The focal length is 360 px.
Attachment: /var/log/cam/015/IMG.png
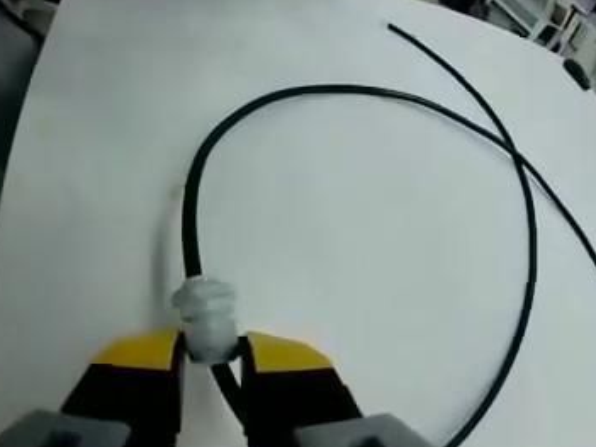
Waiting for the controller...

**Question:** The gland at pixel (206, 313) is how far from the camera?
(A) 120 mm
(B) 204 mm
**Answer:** (A)

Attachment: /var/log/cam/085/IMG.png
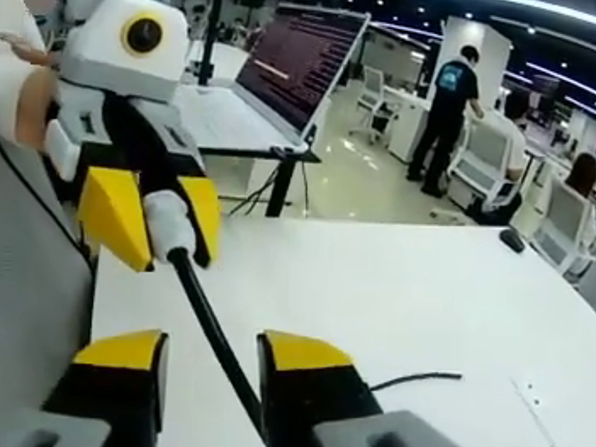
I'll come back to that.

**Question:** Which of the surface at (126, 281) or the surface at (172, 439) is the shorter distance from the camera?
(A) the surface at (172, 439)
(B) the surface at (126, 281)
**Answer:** (A)

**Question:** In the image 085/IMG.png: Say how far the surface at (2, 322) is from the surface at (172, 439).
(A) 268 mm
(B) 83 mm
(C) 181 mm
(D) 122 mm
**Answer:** (C)

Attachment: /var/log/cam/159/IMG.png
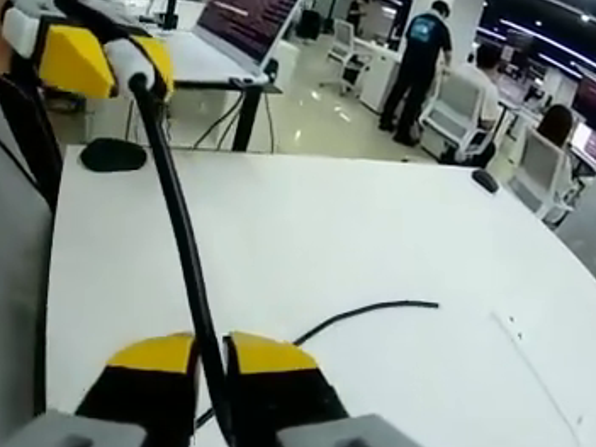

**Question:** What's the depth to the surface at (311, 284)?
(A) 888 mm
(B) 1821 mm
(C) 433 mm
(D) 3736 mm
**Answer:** (C)

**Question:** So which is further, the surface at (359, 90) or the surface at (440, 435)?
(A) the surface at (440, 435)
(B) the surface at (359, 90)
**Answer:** (B)

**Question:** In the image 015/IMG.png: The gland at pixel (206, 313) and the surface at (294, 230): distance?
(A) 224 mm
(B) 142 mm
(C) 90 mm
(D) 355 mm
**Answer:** (C)

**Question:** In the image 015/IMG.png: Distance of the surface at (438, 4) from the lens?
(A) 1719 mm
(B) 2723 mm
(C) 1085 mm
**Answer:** (B)

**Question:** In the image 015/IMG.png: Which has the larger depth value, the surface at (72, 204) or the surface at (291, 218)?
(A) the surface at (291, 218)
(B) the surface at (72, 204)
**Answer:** (A)

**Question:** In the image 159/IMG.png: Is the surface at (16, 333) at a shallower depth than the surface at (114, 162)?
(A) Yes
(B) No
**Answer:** (A)

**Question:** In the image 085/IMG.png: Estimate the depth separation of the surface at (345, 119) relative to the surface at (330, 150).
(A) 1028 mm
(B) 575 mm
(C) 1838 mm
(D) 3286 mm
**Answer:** (A)

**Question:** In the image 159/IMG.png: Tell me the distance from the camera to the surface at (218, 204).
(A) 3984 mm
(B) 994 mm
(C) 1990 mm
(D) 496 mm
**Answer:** (D)

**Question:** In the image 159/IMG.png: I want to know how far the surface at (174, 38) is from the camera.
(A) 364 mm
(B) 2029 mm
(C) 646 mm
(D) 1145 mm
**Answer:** (C)

